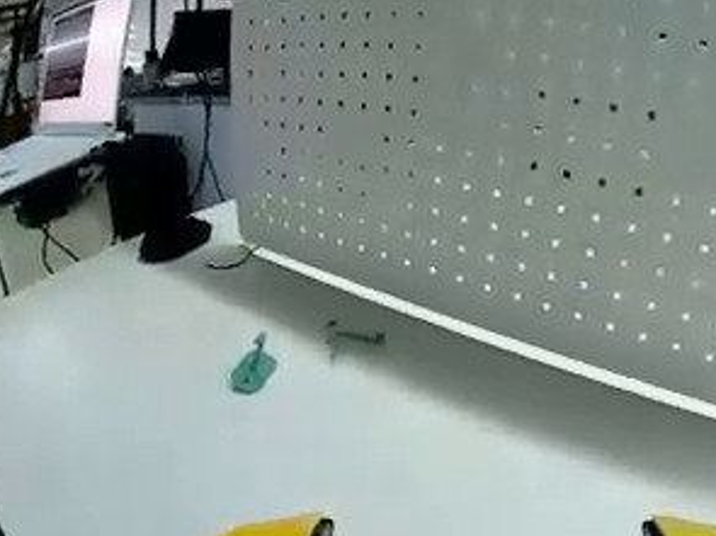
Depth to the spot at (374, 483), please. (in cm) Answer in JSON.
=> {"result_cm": 28.6}
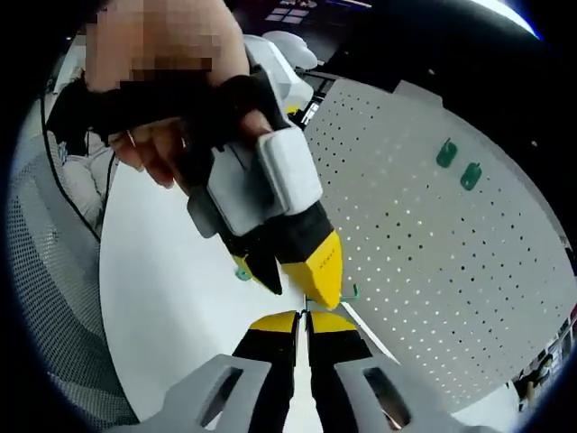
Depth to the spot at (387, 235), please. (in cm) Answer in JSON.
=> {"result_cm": 28.8}
